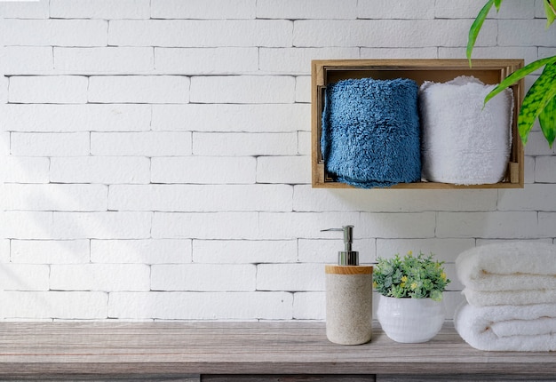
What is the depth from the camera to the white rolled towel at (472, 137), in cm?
116.9
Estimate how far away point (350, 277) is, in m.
1.130
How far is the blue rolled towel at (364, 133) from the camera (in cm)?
115.8
